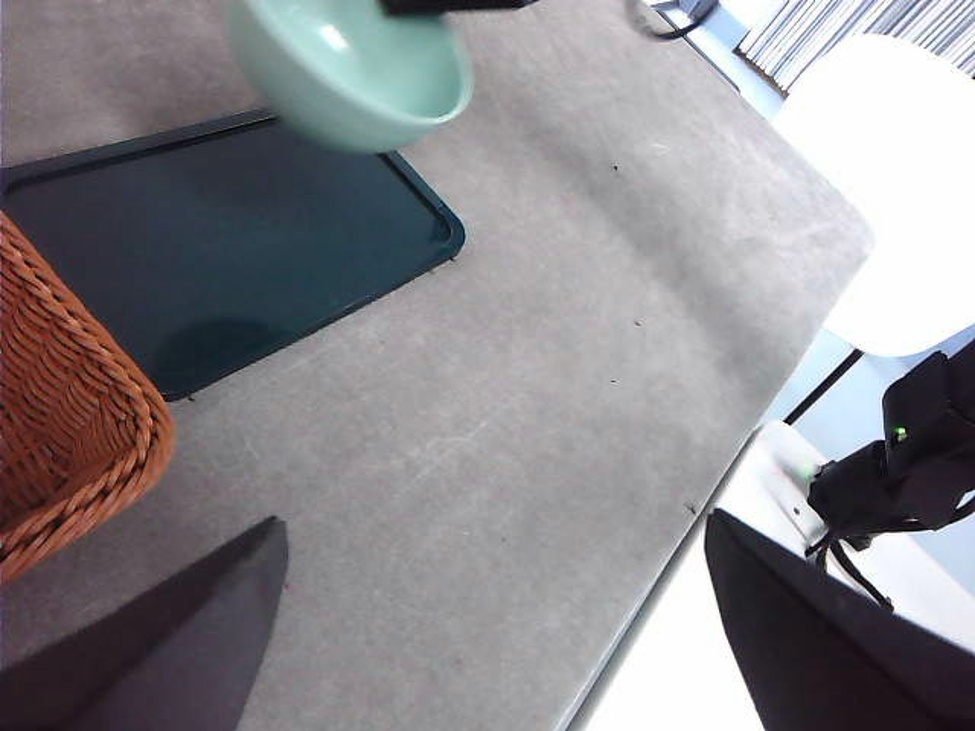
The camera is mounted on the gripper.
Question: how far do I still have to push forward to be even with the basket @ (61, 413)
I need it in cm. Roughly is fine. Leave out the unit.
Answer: 17

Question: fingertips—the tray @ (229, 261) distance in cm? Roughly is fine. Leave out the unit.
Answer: 35

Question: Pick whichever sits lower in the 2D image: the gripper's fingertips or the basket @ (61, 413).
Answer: the gripper's fingertips

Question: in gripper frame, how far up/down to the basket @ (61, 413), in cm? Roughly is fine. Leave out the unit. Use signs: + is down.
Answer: 6

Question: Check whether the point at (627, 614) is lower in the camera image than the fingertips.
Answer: yes

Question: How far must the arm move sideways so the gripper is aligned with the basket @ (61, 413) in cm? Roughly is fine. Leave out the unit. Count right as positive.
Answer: -19

